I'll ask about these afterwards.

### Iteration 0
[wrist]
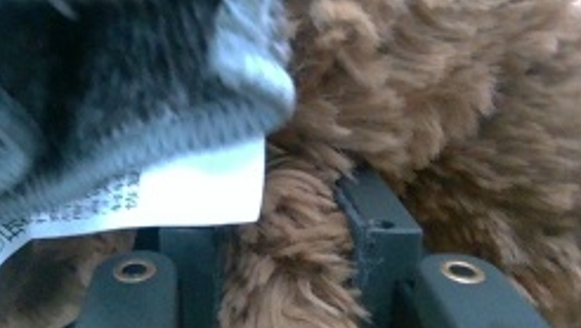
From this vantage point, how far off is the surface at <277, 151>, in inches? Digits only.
3.8

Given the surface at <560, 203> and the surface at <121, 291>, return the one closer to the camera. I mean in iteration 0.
surface at <121, 291>


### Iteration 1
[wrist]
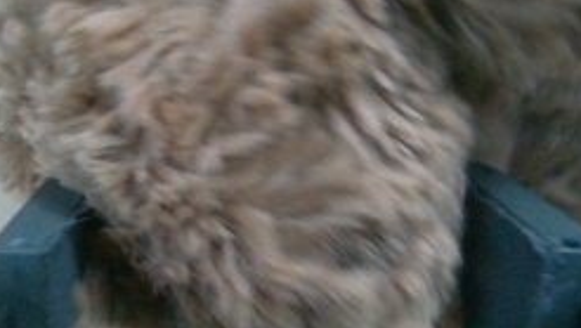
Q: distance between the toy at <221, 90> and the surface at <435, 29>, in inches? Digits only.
1.4

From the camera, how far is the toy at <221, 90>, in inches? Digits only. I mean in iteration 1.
3.1

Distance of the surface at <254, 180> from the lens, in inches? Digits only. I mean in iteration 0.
3.3

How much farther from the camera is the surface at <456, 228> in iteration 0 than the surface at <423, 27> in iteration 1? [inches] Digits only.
1.3

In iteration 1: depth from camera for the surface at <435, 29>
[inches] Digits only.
3.3

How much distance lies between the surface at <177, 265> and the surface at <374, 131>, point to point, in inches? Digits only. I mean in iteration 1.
1.4

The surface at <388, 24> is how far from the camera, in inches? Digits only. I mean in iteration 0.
3.6

